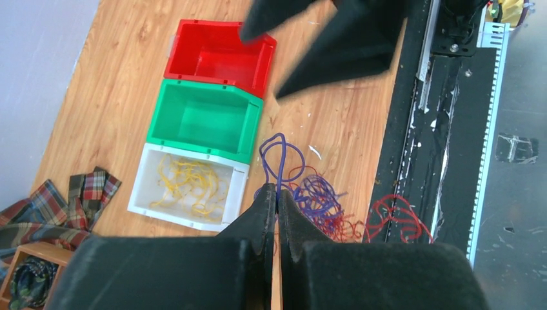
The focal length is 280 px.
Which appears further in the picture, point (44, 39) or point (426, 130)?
point (44, 39)

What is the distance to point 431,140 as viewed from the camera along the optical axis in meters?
0.47

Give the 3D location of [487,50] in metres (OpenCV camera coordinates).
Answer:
(0.362, -0.187, 0.477)

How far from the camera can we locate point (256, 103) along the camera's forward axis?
1.645ft

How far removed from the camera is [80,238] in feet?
1.75

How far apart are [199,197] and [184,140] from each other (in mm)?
120

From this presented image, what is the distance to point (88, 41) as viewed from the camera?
0.65 meters

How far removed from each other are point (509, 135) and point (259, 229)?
0.53 m

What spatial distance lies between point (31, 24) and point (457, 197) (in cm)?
85.2

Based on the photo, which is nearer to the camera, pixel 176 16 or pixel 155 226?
pixel 155 226

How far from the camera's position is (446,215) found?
445mm

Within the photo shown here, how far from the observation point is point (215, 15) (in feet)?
1.97

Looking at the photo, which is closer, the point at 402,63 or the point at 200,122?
the point at 402,63

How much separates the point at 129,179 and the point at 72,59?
328 millimetres

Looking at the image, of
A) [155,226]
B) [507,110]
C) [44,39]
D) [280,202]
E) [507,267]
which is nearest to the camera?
[280,202]

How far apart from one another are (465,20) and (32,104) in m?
0.86

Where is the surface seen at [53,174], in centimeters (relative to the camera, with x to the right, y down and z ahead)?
(-49.4, 3.7, 60.6)

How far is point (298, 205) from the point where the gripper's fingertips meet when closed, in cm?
35.6

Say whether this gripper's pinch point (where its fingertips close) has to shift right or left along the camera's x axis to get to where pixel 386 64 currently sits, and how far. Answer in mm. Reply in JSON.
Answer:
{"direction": "right", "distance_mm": 72}

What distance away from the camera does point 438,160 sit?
0.46 m

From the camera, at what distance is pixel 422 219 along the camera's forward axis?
1.486 ft

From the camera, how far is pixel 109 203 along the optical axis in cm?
56.7

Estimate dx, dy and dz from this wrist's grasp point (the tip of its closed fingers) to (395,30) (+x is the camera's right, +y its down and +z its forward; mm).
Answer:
(70, -94, 14)

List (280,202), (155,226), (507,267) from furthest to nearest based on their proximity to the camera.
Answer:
(155,226) → (507,267) → (280,202)

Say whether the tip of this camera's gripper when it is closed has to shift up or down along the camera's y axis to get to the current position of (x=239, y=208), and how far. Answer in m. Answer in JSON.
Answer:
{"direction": "down", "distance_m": 0.069}

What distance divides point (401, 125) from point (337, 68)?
0.35 meters

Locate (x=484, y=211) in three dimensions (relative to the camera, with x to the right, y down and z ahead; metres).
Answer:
(0.325, 0.085, 0.436)
